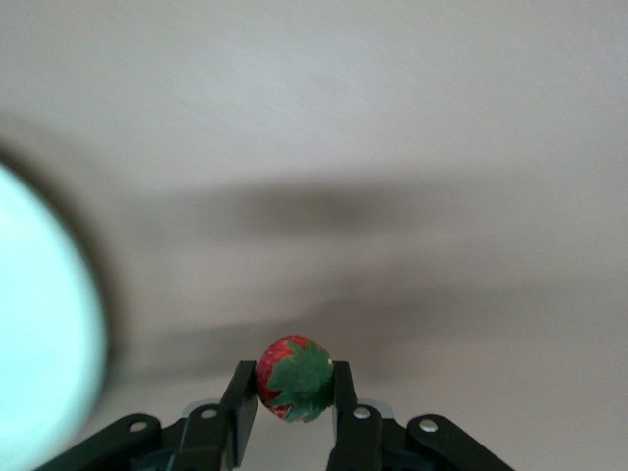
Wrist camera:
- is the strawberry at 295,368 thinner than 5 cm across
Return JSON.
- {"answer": true}
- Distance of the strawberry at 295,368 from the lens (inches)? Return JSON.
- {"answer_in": 5.7}
